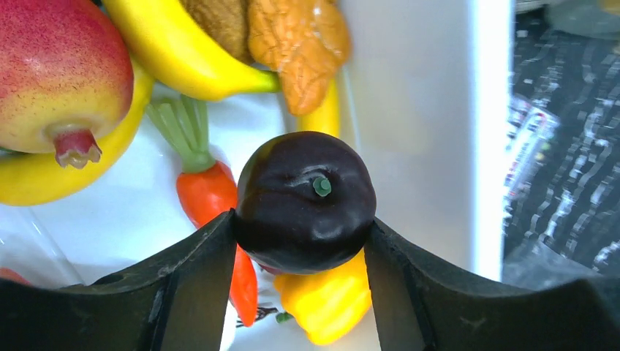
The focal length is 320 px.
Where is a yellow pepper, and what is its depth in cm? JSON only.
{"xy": [329, 300], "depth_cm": 24.2}
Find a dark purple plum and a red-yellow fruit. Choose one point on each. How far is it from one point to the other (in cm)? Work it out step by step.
Dark purple plum: at (305, 202), depth ≈ 11.8 cm
Red-yellow fruit: at (58, 66), depth ≈ 12.0 cm
Gap across the image ≈ 10.8 cm
Depth gap = 12.0 - 11.8 = 0.2 cm
Total distance = sqrt(gap across the image^2 + depth gap^2) = sqrt(10.8^2 + 0.2^2) = 10.8 cm
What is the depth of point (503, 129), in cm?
13.0
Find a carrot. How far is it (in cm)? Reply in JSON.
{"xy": [208, 197], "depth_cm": 21.0}
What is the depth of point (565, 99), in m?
0.34
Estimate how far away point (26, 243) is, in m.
0.22
